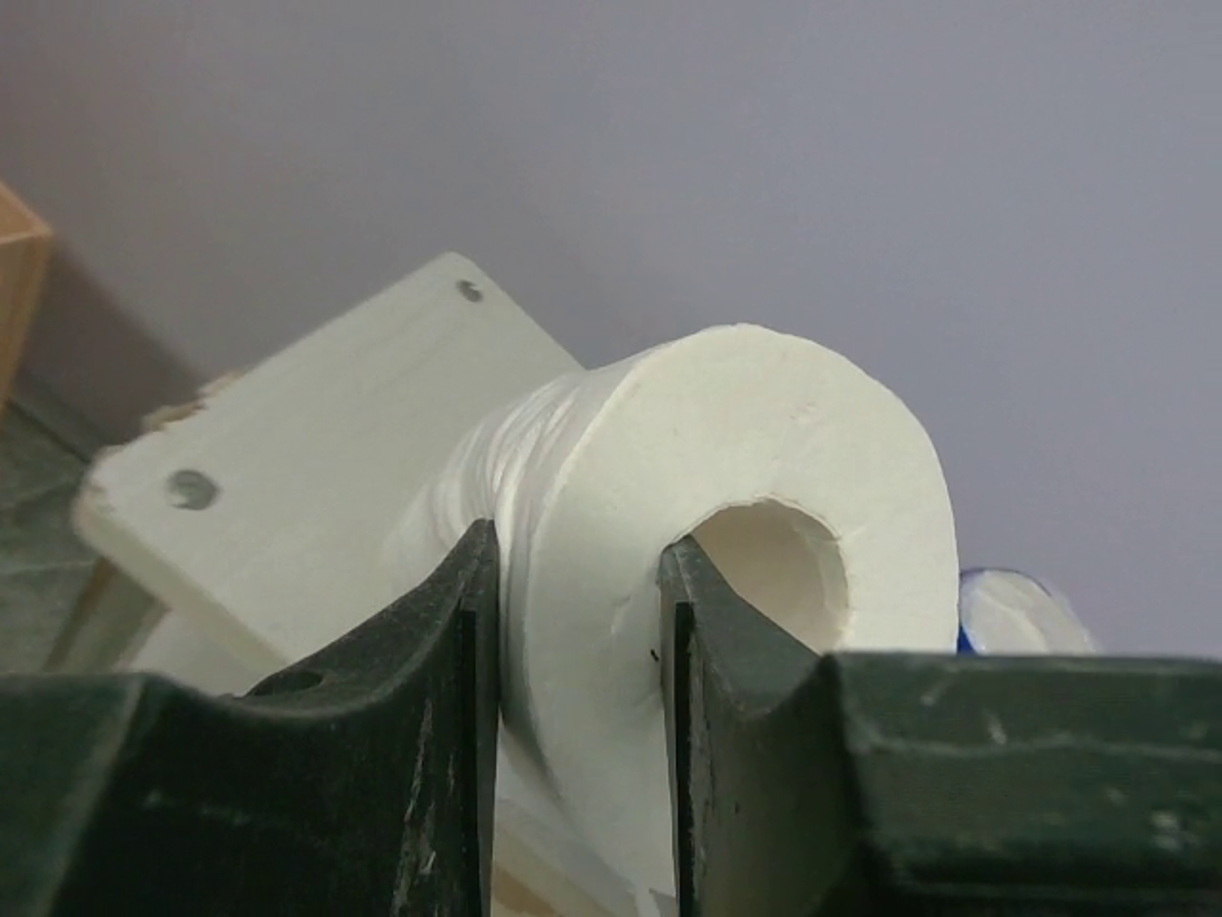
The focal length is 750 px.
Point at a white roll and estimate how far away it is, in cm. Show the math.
Pixel: (745, 438)
Opposite edges: (504, 717), (886, 390)
Apparent span = √((886 - 504)² + (717 - 390)²) = 503 px
Real span ≈ 9.6 cm
Depth = focal length · real span / apparent span = 750 · 9.6 / 503 = 14.3 cm
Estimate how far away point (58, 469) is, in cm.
50.8
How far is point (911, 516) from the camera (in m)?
0.156
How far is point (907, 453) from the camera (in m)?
0.155
